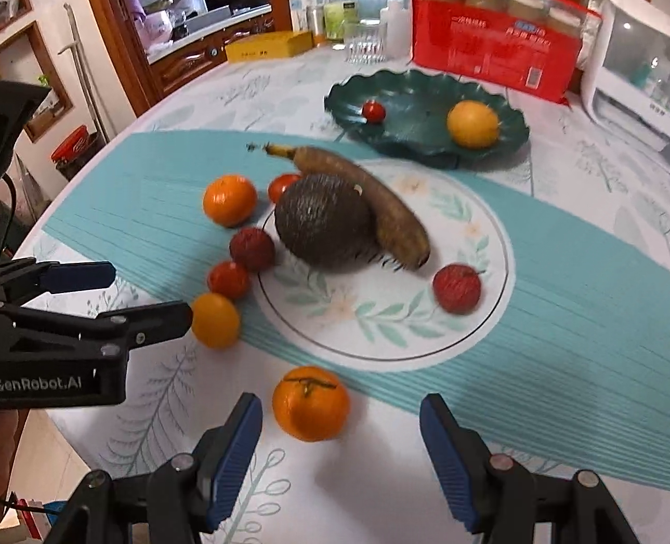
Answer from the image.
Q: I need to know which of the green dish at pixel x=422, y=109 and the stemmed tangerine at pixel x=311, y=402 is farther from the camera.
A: the green dish
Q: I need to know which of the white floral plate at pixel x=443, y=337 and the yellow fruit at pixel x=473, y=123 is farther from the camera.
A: the yellow fruit
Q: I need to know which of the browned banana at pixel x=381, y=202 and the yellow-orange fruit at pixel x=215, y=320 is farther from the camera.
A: the browned banana
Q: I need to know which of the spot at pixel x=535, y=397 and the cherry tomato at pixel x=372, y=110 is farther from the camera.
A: the cherry tomato at pixel x=372, y=110
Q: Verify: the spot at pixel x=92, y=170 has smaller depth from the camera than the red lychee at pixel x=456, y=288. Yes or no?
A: no
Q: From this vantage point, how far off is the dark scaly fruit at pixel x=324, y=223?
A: about 7.4 in
